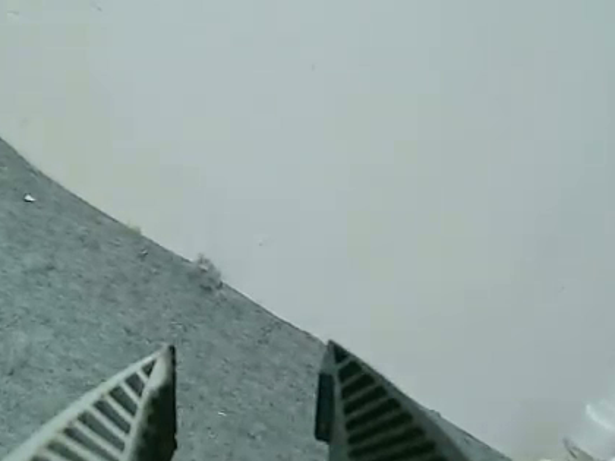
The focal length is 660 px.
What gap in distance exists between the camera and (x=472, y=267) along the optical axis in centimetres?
47.7

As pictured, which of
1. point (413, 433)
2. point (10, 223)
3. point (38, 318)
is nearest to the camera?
point (413, 433)

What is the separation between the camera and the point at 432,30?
1.464 feet

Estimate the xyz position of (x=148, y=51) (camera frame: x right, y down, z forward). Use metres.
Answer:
(-0.123, -0.138, 0.509)

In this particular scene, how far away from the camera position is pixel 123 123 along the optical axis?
20.90 inches

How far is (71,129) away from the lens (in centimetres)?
54.7

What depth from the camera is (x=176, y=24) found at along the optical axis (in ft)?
1.630

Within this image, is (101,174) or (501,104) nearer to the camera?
(501,104)

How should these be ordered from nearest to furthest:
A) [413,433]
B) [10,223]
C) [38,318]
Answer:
1. [413,433]
2. [38,318]
3. [10,223]

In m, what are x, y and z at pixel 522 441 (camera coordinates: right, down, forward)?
(0.158, 0.156, 0.498)

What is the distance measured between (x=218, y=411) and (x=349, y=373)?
28.3 cm

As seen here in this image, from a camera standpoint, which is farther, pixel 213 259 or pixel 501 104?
pixel 213 259

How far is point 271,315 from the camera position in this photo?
1.724 feet

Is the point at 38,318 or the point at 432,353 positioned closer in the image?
the point at 38,318

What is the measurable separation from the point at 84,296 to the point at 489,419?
12.20 inches

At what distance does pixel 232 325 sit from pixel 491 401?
200 millimetres

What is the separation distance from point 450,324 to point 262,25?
0.836ft

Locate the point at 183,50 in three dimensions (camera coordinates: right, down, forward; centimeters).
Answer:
(-9.4, -13.6, 50.0)

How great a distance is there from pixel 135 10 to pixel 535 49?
0.286 meters

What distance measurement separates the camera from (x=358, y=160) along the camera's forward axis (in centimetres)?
48.2

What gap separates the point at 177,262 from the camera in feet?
1.752

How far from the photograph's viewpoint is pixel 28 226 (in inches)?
18.99

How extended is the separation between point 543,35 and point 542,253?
140 mm
